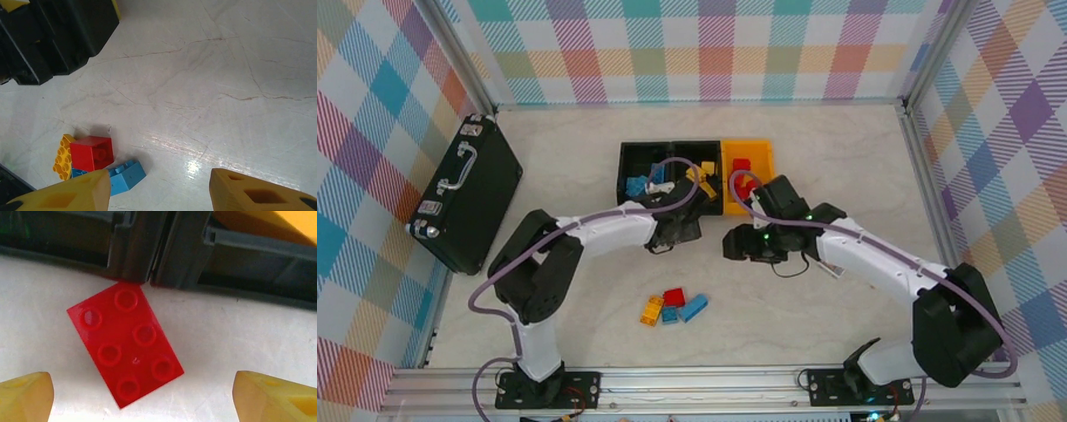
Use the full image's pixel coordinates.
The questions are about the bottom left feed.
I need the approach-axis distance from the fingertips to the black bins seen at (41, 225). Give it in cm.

1.1 centimetres

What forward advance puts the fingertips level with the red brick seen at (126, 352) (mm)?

10 millimetres

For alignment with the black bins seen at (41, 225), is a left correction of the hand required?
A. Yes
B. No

A. Yes

